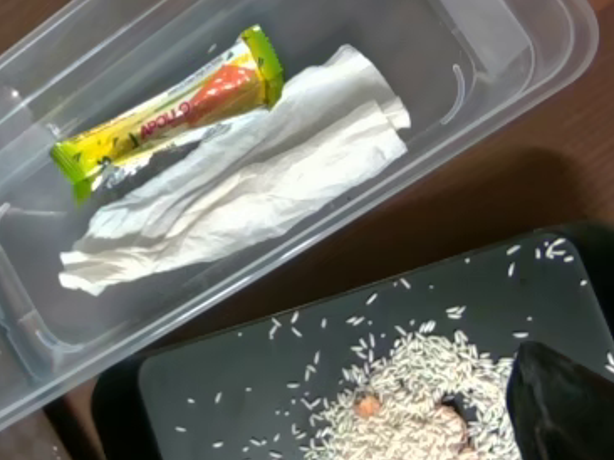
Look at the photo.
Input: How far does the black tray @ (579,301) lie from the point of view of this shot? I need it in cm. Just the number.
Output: 26.9
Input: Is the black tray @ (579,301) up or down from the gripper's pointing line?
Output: down
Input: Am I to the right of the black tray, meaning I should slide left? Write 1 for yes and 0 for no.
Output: 0
